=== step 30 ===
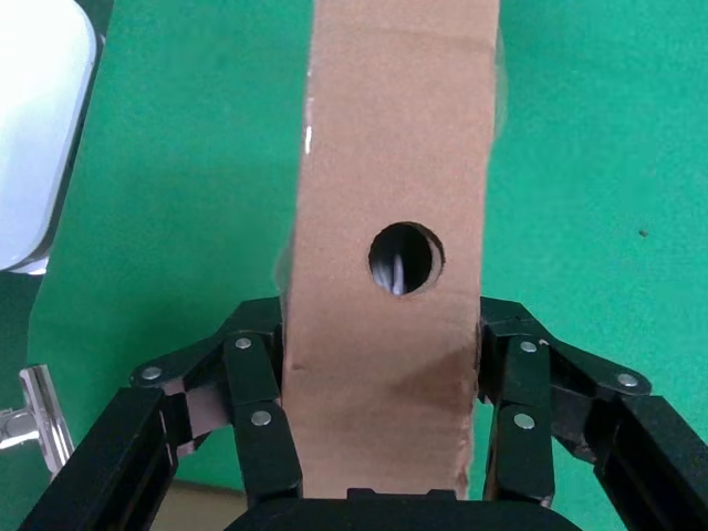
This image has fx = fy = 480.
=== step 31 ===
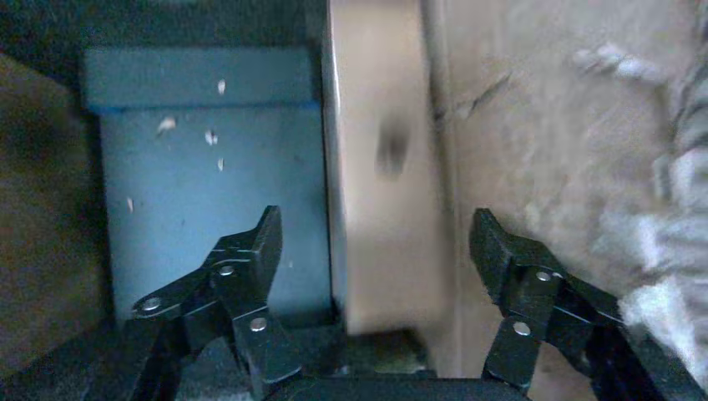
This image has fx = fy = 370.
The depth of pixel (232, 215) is 30.3 centimeters.
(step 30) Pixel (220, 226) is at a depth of 38.9 centimeters.
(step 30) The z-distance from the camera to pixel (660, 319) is 40.0 centimeters.
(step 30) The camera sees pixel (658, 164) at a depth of 41.0 centimeters.
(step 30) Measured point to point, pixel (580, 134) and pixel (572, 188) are 4.7 centimeters apart.
